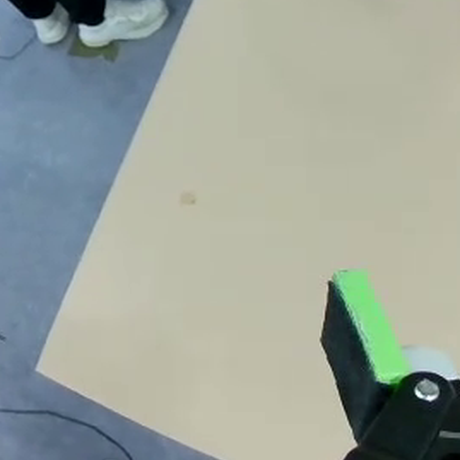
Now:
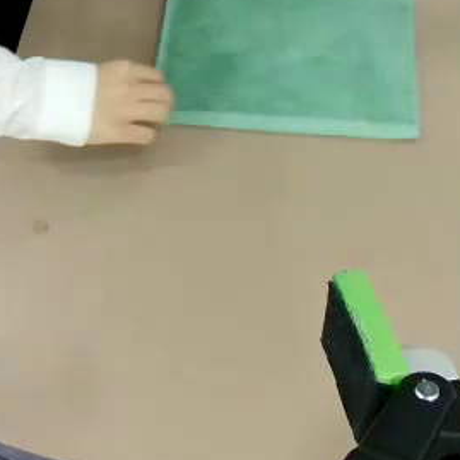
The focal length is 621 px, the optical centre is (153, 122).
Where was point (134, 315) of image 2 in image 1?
[269, 299]
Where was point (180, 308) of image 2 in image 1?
[317, 299]
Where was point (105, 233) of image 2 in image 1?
[253, 213]
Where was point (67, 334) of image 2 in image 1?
[199, 309]
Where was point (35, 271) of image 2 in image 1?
[176, 241]
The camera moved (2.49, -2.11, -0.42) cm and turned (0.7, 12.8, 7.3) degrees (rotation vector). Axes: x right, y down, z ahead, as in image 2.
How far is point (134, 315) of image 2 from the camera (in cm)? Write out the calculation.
Same point in image 1: (269, 299)
Lens distortion: too large to triangulate
Estimated depth: about 65.3 cm
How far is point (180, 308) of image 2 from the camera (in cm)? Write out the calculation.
Same point in image 1: (317, 299)
Lens distortion: too large to triangulate
Estimated depth: about 64.5 cm
